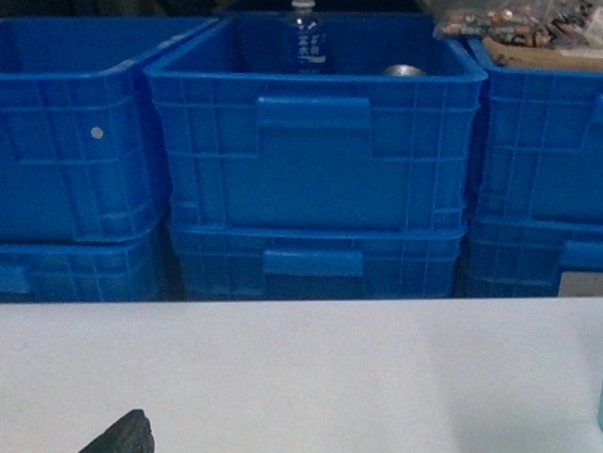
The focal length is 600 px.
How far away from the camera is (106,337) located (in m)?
0.555

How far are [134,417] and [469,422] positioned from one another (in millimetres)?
388

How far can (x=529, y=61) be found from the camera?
2.116 ft

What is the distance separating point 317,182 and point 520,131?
0.691ft

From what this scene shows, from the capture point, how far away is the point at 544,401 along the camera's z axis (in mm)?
449

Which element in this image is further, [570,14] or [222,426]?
[570,14]

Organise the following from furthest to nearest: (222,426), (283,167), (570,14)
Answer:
(570,14), (283,167), (222,426)

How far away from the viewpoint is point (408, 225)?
2.018 feet

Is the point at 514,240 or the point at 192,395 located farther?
the point at 514,240

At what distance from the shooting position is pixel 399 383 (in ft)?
1.568

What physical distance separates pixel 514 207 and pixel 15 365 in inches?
19.87

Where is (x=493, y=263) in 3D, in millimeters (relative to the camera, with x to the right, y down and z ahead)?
(217, 41, 664)

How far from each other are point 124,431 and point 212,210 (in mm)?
542

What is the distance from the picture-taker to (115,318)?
22.94 inches

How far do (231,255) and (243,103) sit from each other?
16.2 cm

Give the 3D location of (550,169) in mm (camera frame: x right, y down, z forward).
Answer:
(258, -60, 614)

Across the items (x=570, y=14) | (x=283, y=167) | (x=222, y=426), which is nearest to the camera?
(x=222, y=426)

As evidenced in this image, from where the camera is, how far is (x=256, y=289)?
2.173ft

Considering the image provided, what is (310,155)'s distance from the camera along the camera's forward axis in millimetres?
589

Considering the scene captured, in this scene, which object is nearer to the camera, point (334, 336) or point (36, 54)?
point (334, 336)

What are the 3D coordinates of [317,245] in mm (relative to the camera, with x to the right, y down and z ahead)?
(18, 20, 628)

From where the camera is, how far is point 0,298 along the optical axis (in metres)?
0.636

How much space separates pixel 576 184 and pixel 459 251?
14.1cm
